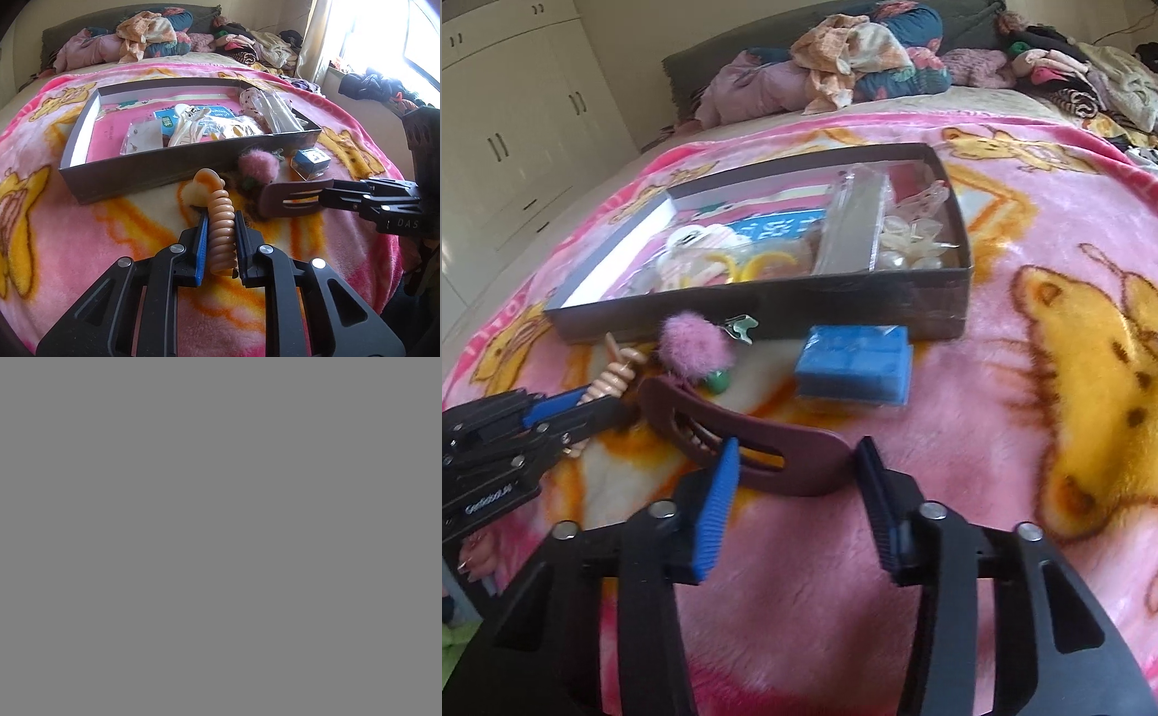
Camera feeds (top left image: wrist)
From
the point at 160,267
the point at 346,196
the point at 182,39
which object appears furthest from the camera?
the point at 182,39

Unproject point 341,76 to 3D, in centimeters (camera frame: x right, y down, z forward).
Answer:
(125.0, -104.9, 121.0)

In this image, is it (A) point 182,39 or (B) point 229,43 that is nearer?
(A) point 182,39

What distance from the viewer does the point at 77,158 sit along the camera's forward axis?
0.398 ft

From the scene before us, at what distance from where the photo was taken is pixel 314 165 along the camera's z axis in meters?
0.167

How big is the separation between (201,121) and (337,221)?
17.9cm

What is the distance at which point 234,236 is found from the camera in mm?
102

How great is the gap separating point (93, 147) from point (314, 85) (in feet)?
5.739

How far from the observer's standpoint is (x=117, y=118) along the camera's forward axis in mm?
212

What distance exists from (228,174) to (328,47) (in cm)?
198.8

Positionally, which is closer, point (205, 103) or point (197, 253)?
point (197, 253)

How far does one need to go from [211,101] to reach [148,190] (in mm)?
231

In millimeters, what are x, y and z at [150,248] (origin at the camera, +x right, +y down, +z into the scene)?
(-48, 48, 104)

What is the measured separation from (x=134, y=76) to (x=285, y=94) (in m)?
0.465

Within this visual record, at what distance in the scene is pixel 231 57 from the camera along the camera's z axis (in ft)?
4.297

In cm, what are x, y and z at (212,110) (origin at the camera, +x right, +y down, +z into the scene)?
(-1.2, -11.0, 26.3)

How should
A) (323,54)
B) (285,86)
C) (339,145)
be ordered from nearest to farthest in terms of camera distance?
(339,145)
(285,86)
(323,54)

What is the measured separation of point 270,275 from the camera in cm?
6.4

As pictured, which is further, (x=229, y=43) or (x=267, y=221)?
(x=229, y=43)

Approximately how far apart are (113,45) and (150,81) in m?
0.973

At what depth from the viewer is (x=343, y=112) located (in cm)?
39.7

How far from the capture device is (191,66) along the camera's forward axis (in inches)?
22.68

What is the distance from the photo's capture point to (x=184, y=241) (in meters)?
0.089
